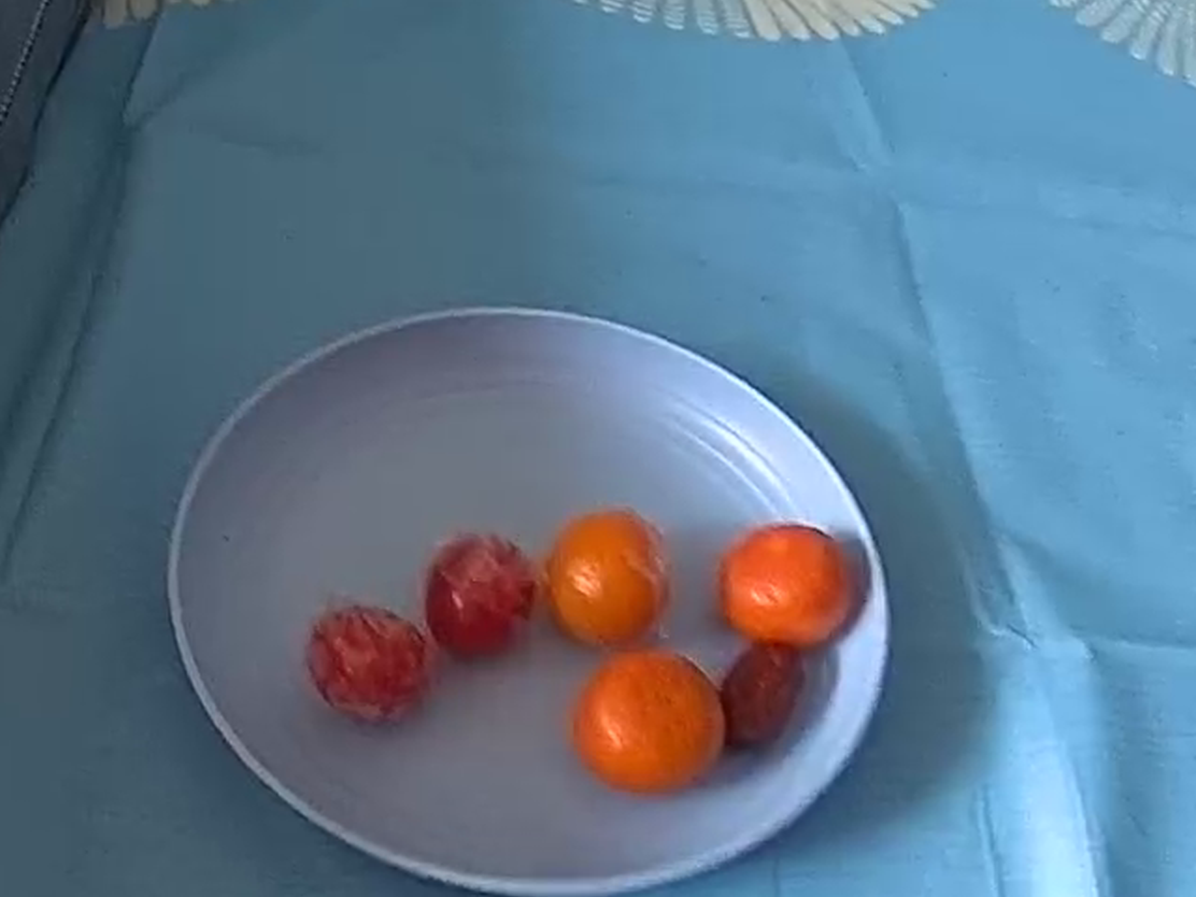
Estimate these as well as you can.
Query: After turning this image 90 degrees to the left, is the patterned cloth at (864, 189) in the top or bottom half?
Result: top
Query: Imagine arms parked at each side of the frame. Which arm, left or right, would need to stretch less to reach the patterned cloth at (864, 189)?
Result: right
